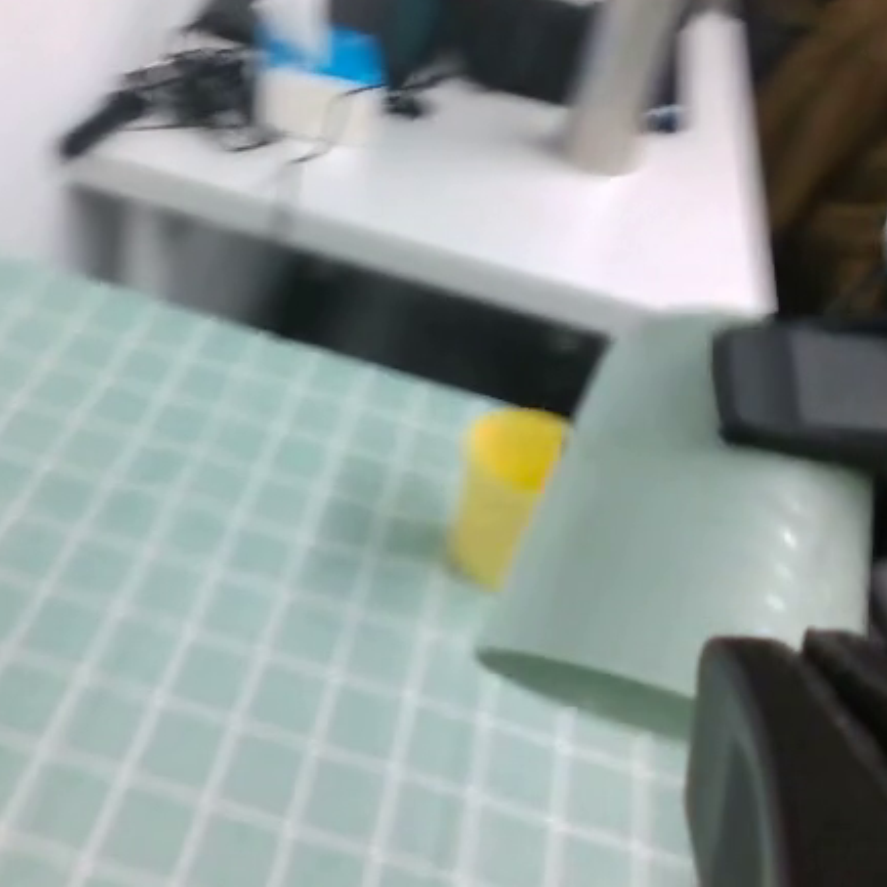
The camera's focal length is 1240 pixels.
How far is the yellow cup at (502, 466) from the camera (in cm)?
70.1
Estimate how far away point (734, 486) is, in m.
0.229
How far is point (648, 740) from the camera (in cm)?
63.4
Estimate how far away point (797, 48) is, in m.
1.679
